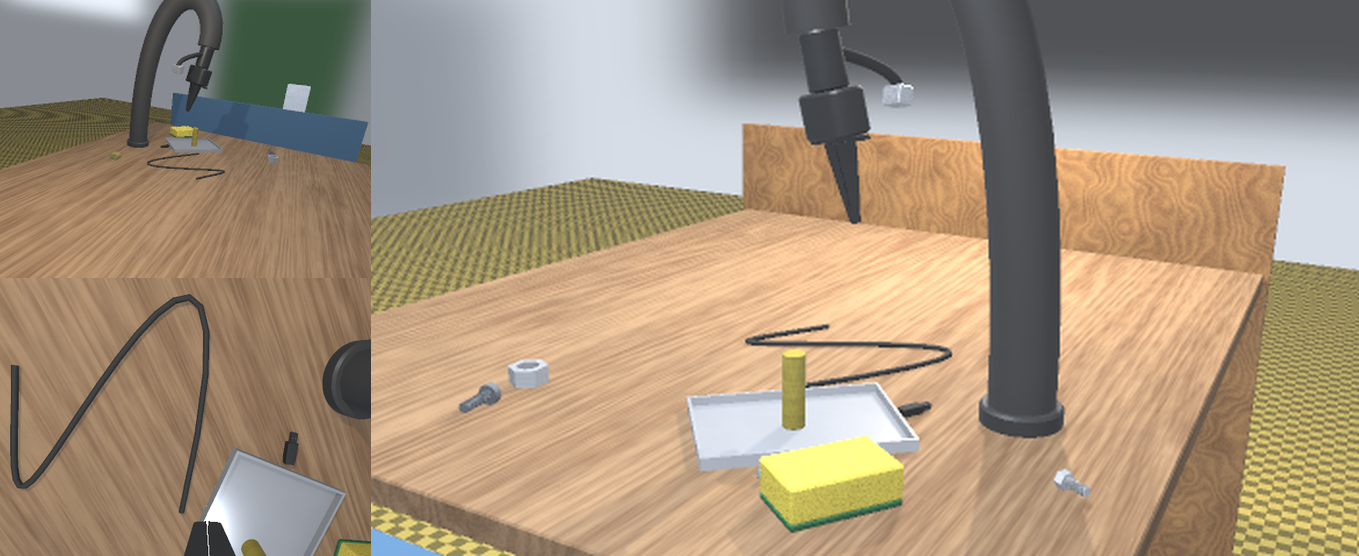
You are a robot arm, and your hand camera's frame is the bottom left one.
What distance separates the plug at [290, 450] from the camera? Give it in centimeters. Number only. 33.4
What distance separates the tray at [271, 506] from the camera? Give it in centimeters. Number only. 35.3
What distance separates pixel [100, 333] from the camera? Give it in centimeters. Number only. 28.9
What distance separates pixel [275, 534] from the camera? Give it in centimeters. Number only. 36.2
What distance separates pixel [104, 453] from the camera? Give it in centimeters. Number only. 31.4
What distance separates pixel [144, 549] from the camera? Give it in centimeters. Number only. 34.4
